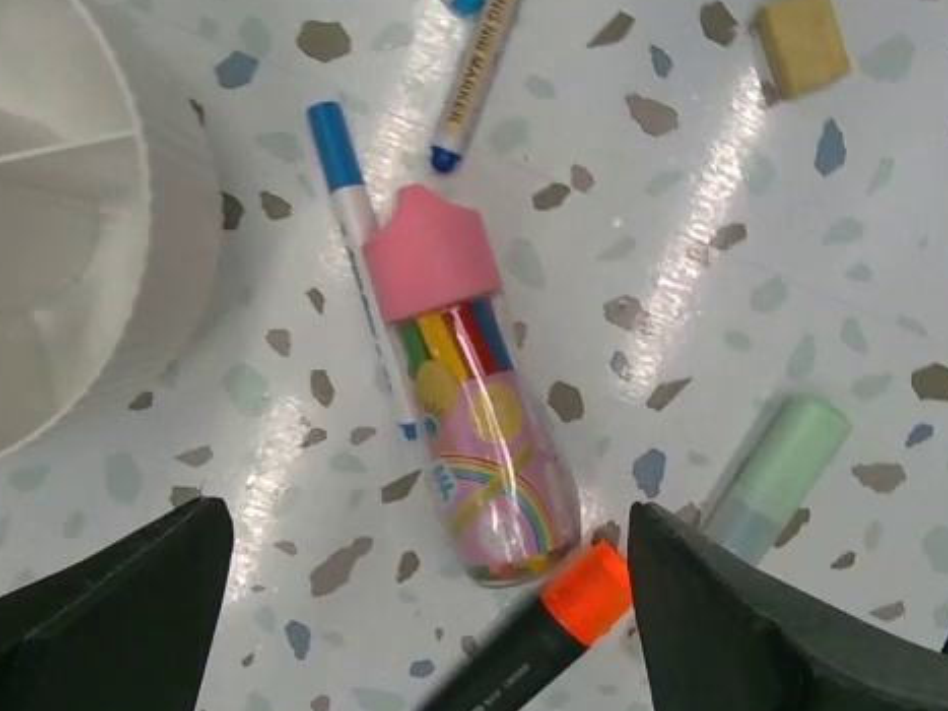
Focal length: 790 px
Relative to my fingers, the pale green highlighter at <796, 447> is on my right.
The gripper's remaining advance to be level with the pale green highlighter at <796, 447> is 9.0cm.
